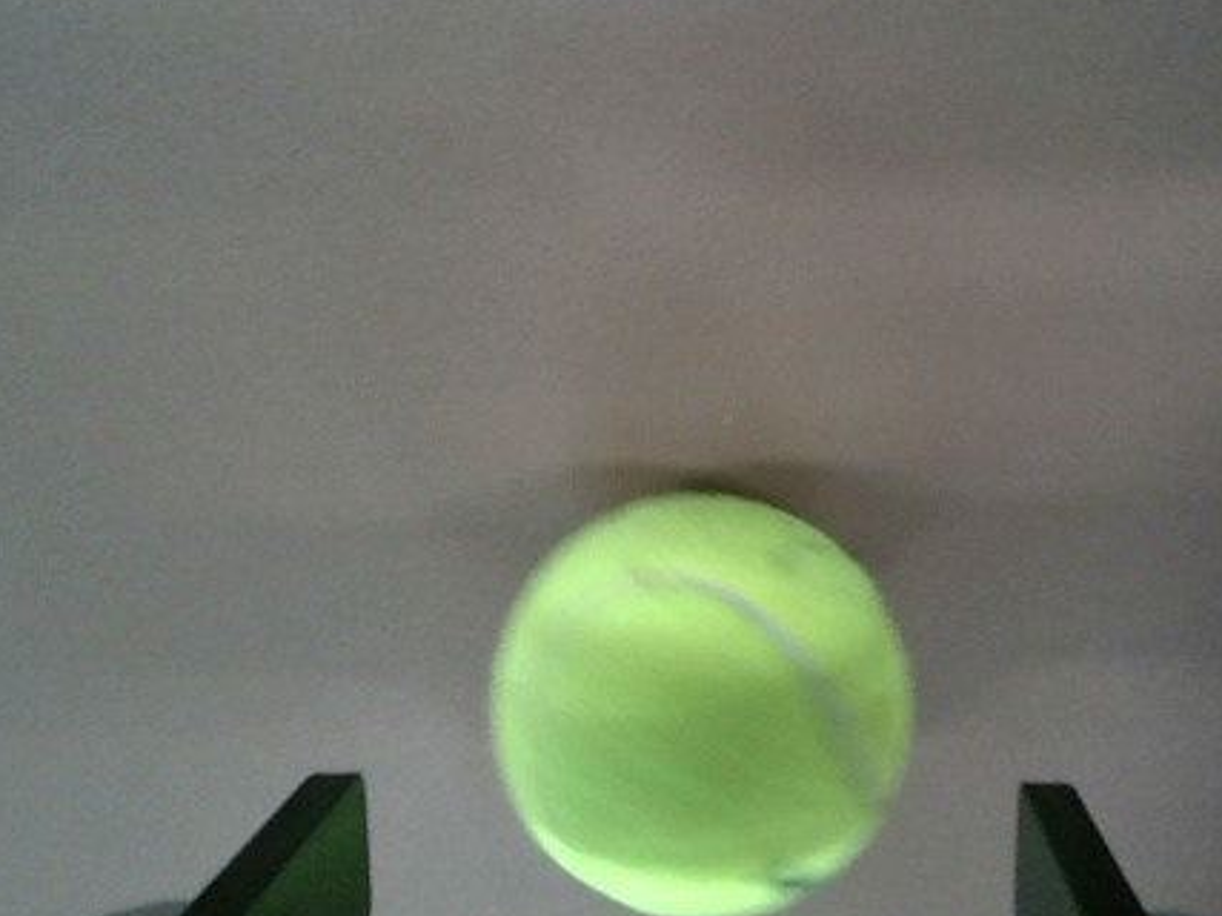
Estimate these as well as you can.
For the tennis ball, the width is 0.070 m.
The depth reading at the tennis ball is 0.167 m.
